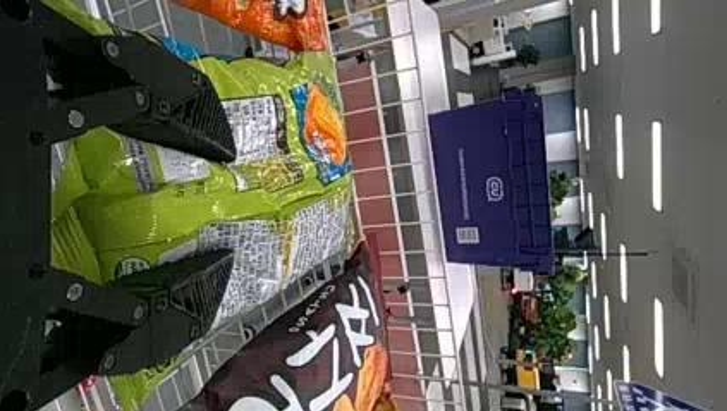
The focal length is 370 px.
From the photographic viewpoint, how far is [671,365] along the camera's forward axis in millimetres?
5258

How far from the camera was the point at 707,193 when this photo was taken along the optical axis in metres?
3.91

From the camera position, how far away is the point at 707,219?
392.1 cm

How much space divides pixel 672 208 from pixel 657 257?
1.00 metres

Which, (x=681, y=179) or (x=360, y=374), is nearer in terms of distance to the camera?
(x=360, y=374)

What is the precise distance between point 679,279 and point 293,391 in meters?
6.14

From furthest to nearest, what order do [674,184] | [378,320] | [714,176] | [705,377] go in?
[674,184] → [705,377] → [714,176] → [378,320]

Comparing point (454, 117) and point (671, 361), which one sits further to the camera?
point (671, 361)

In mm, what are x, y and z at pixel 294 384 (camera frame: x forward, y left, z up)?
(206, 38, -99)

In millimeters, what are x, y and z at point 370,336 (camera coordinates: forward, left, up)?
(276, -5, -97)

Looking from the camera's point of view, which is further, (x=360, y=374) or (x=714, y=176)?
(x=714, y=176)

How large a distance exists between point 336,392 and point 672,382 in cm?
706.7

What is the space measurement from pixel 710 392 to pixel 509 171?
5178 millimetres

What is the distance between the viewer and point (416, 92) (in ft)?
3.63

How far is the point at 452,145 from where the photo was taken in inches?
44.99

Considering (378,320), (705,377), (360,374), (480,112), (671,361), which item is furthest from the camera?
(671,361)

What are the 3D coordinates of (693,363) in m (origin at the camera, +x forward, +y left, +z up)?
(4.522, -4.033, -1.934)

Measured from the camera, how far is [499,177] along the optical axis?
1.10m

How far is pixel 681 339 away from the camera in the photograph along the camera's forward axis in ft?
15.81

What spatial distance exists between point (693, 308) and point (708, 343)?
44.9 centimetres

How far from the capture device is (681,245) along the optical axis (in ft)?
15.14

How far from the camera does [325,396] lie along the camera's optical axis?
223mm

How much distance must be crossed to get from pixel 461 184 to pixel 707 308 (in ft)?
15.26
